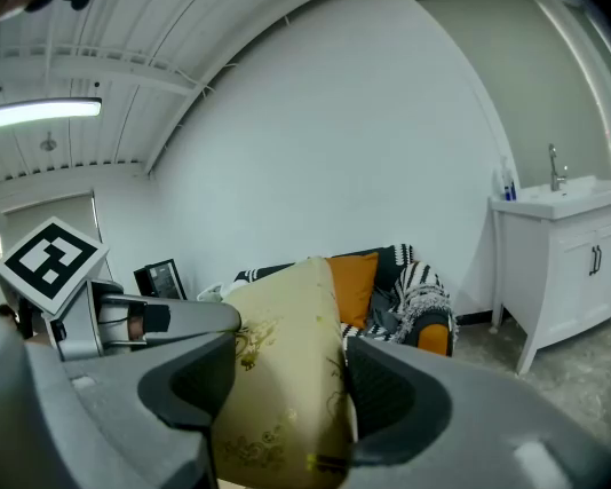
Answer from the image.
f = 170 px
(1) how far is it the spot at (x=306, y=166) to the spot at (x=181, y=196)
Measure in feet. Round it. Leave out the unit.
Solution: 6
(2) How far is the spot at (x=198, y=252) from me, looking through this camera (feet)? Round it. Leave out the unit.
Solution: 7
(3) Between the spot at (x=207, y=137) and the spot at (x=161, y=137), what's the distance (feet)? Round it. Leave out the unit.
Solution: 3
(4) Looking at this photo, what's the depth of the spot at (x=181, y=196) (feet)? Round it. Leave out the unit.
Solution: 7
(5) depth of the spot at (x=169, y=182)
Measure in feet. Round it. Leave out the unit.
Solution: 7
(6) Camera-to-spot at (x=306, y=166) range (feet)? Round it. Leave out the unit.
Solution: 4
